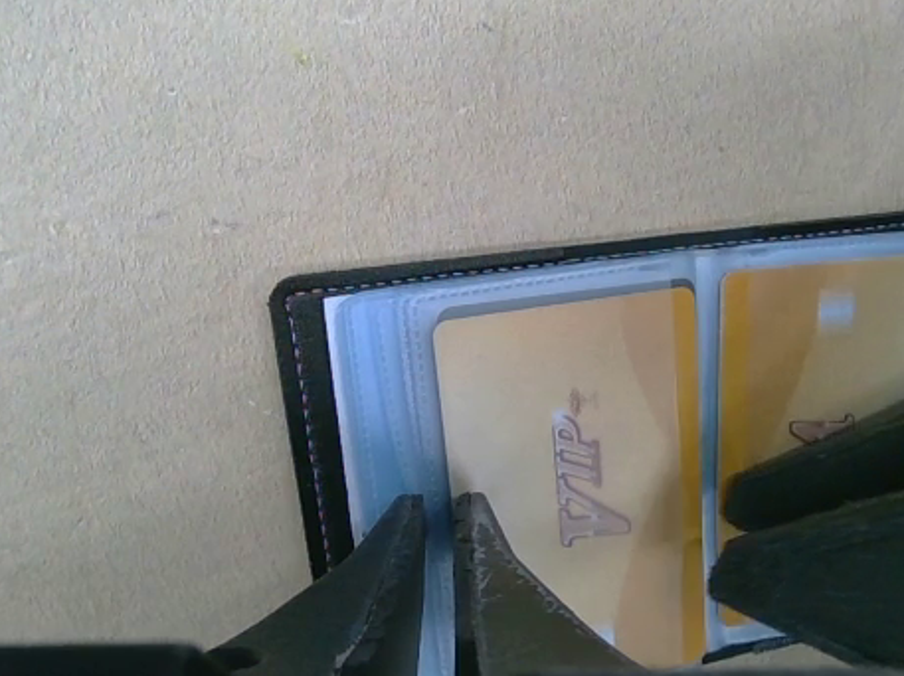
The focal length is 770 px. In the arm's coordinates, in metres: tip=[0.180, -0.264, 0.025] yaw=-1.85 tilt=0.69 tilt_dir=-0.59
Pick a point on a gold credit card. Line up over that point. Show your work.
Gold credit card: pixel (825, 344)
Going straight down, the gripper lands at: (426, 489)
Offset right in the picture ≈ 0.088 m
Offset up in the picture ≈ 0.028 m
Picture right, in the arm's axes = (cos(yaw), sin(yaw)) = (cos(-1.85), sin(-1.85)) = (-0.276, -0.961)
Picture up, in the arm's axes = (-sin(yaw), cos(yaw)) = (0.961, -0.276)
Move = offset right · picture right + offset up · picture up = 0.088 · (-0.276, -0.961) + 0.028 · (0.961, -0.276) = (0.003, -0.092) m
New position = tip + move = (0.180, -0.264) + (0.003, -0.092) = (0.183, -0.356) m
Distance to move = √(0.003² + (-0.092)²) = 0.092 m
Lined up to begin with (within 0.02 m)? 0.092 ≥ 0.02, so no
